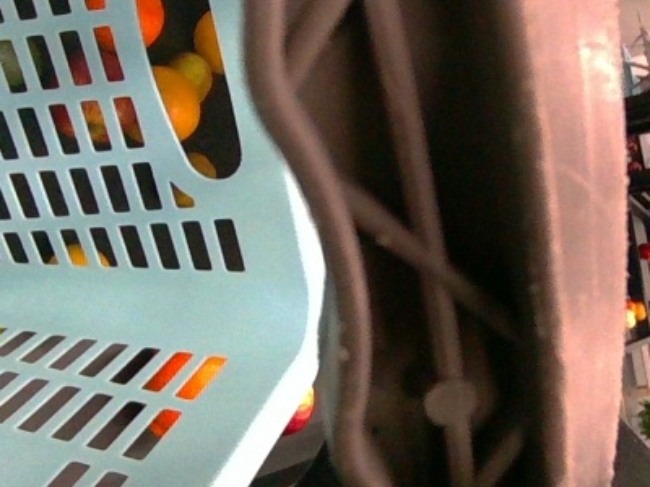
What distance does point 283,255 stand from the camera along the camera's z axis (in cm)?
26.3

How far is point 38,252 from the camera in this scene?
0.992 feet

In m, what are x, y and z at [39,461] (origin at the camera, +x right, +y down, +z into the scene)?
(-0.096, 0.074, 0.237)

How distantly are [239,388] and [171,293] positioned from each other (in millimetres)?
64

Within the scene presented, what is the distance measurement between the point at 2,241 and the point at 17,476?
0.120 metres

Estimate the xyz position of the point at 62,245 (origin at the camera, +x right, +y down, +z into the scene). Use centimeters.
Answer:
(-11.2, 0.0, 29.4)

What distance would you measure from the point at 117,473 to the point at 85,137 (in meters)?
0.131

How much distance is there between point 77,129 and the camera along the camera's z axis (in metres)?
0.273

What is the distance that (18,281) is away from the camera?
1.035ft

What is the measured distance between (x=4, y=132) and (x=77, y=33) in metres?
0.058

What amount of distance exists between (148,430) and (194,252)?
75 millimetres

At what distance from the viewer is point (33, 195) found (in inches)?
11.60

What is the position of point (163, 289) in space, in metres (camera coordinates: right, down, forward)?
(-0.068, 0.019, 0.289)

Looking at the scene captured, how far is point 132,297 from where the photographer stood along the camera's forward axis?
11.49 inches

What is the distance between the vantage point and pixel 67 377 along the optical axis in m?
0.268

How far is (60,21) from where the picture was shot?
0.252 metres

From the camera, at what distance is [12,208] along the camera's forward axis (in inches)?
11.85
